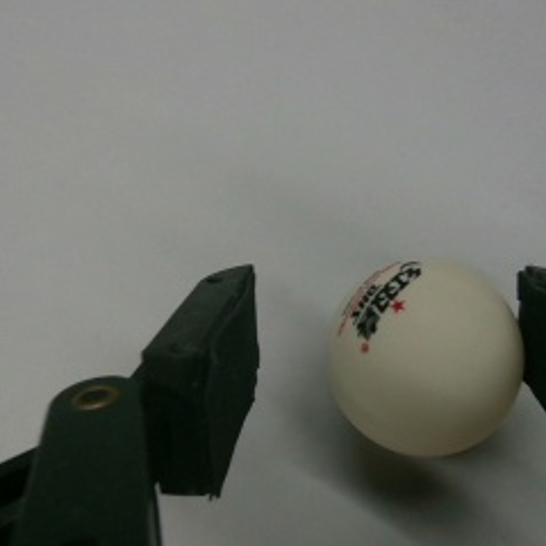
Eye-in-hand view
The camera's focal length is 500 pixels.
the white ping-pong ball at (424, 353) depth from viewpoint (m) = 0.087
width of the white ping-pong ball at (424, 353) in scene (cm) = 3.1
